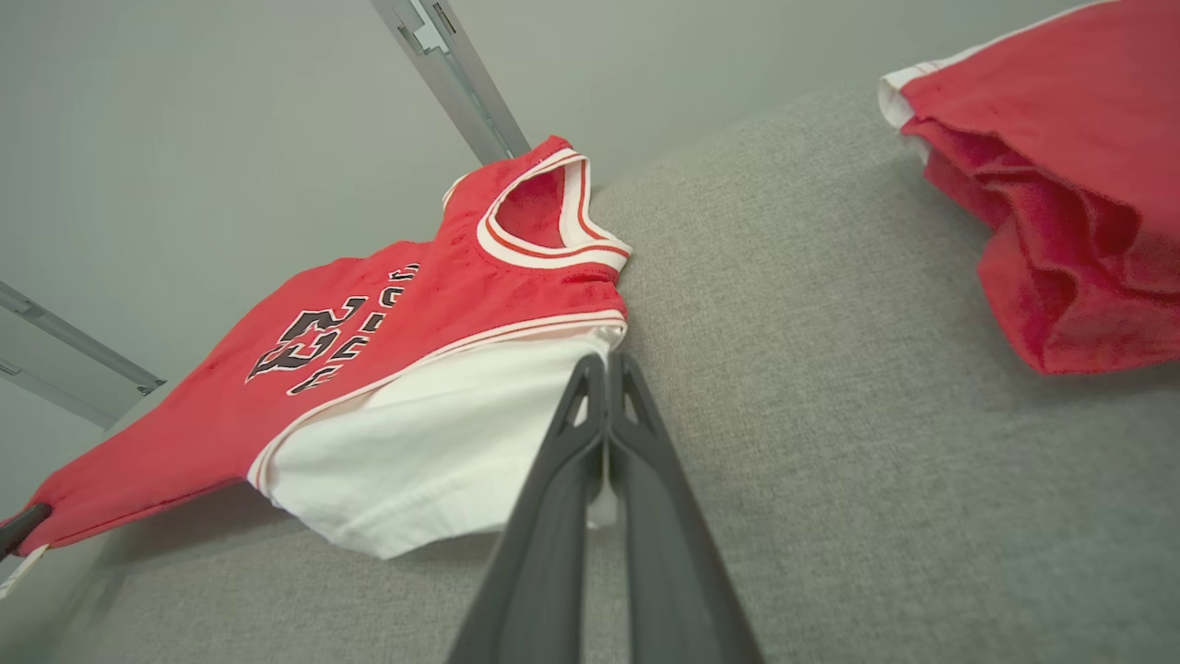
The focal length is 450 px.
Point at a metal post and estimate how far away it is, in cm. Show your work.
Location: (452, 73)
Endpoints: (430, 88), (477, 56)
Apparent size = sqrt((477 - 430)**2 + (88 - 56)**2) = 57 px
Real size ~ 6.8 cm
Distance = focal length * real size / apparent size = 450 * 6.8 / 57 = 53.7 cm
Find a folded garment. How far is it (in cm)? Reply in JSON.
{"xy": [1070, 204], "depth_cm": 11.1}
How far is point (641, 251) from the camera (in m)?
0.25
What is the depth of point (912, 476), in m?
0.13
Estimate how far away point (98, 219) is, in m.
0.64
